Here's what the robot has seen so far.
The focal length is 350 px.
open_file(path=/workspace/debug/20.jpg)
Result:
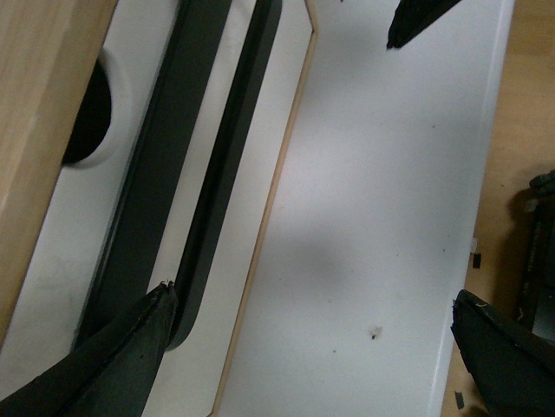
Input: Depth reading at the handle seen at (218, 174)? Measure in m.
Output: 0.159 m
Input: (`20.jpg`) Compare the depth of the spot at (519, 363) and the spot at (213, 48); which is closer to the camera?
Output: the spot at (519, 363)
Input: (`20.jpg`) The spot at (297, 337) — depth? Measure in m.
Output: 0.274 m
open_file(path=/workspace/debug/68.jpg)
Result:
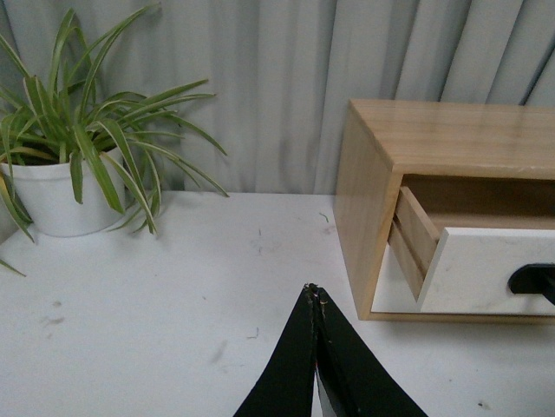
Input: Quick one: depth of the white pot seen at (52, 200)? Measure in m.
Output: 0.500 m
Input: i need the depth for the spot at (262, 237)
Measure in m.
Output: 0.581 m
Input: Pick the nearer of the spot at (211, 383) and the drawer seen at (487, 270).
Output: the drawer seen at (487, 270)
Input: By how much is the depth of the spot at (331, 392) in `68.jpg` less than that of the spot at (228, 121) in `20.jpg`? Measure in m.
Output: 0.091 m
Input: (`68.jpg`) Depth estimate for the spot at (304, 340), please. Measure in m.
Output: 0.075 m
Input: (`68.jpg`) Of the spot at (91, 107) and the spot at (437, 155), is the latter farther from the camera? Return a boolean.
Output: false
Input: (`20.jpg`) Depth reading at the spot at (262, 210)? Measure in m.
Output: 0.279 m
